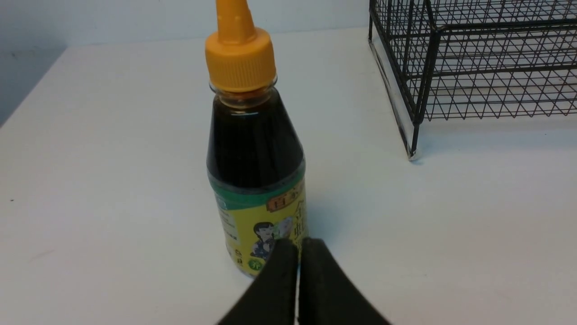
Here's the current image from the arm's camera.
**Compute the depth of the surface at column 234, row 282 in camera coordinates. No need to be exact.**
The camera is 258 mm from the surface at column 234, row 282.

**Does the surface at column 124, row 300 lie farther from the camera than the surface at column 518, row 200? Return a boolean.**
False

**Taking depth into account, what's the distance between the surface at column 383, row 237 and the surface at column 234, row 282? No need to be exact.**
That's roughly 104 mm.

